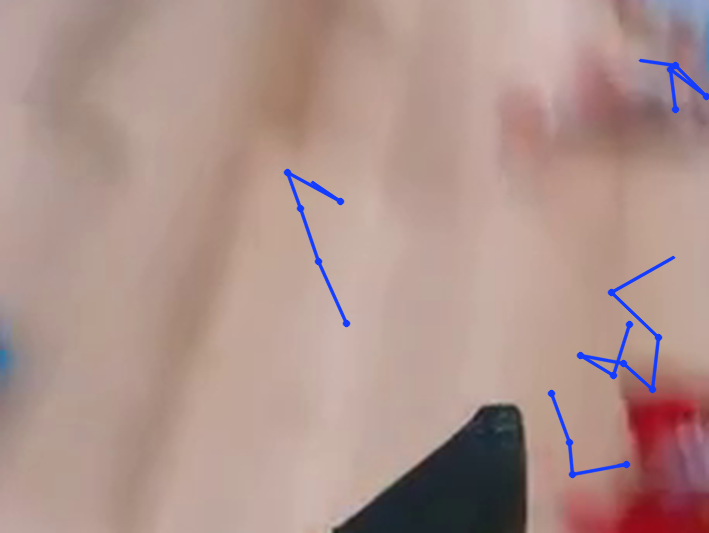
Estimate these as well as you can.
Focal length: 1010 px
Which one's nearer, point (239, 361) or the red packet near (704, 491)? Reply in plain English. It looks like the red packet near (704, 491) is nearer.
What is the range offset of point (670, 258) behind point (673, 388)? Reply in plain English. 4.5 cm behind.
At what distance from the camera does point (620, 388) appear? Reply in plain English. 30.2 cm, roughly.
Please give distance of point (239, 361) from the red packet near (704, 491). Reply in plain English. The distance is about 14.1 cm.
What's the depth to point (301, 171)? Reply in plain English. It's 36.8 cm away.
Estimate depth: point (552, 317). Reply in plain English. 32.2 cm.
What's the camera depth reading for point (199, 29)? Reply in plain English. 42.6 cm or so.
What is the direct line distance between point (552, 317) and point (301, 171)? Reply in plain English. 10.6 cm
